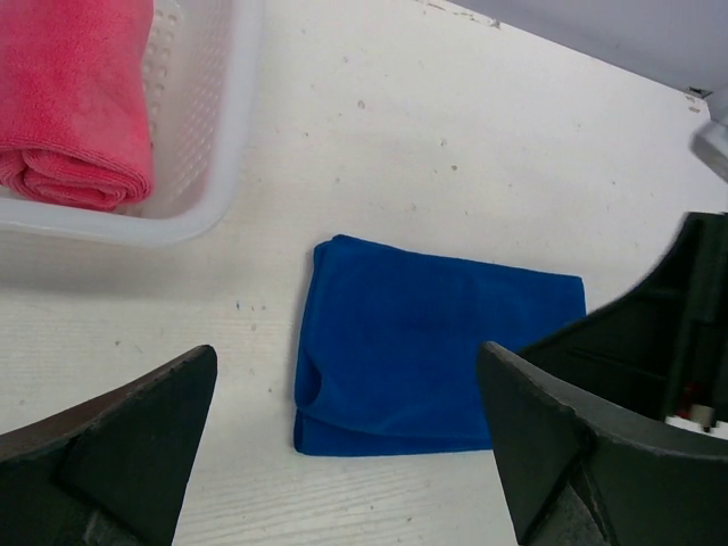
Input: Where does the blue towel @ (398,321) sit, left or right, with respect to the gripper?
Output: right
Input: Which is the shorter reach from the fingertips, the pink towel @ (74,125) or the white basket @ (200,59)?
Output: the pink towel
Input: Measured only along the gripper's pointing direction, how far away from the fingertips is the blue towel @ (398,321)?
Output: approx. 0.134 meters
